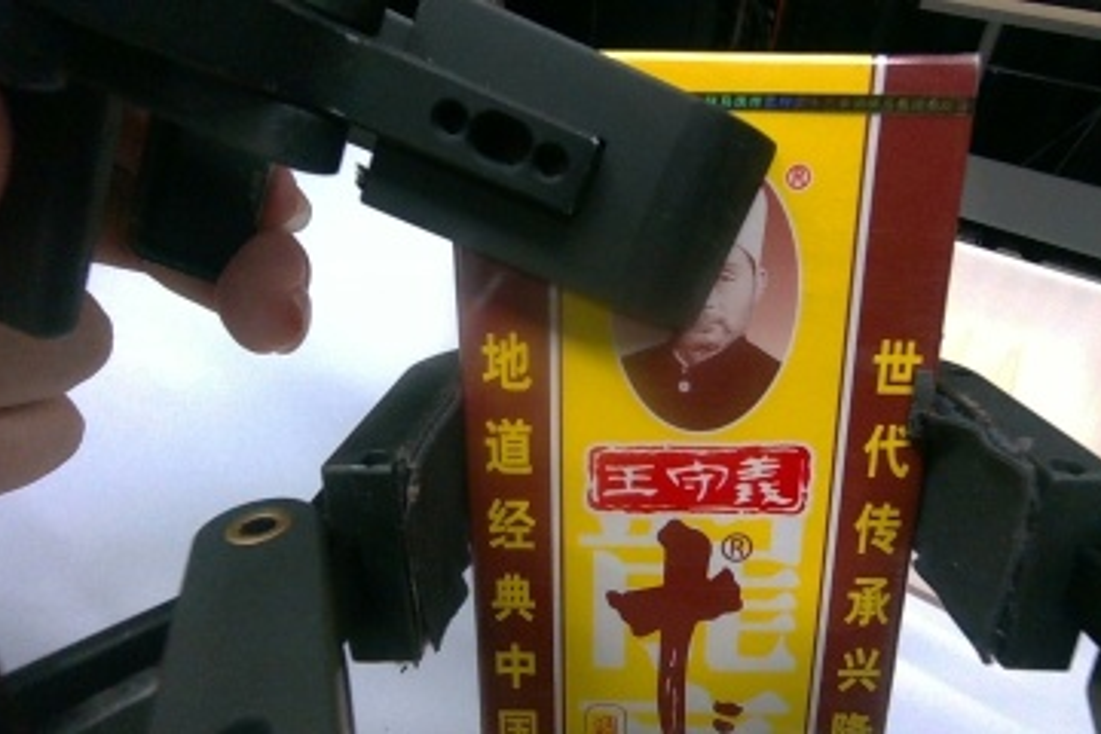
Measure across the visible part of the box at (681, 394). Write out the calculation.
True span ≈ 5.2 cm
Edge pixels: (466, 394), (909, 394)
Span in the image = 909 − 466 = 443 px
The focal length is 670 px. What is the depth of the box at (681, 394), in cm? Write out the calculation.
Distance from the camera = focal length × true span ÷ span in the image = 670 × 5.2 ÷ 443 = 7.9 cm
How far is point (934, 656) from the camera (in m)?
0.244
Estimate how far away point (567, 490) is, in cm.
7.9
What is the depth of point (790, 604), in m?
0.084
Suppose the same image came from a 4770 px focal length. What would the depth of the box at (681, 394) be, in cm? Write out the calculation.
Distance from the camera = focal length × true span ÷ span in the image = 4770 × 5.2 ÷ 443 = 56.0 cm
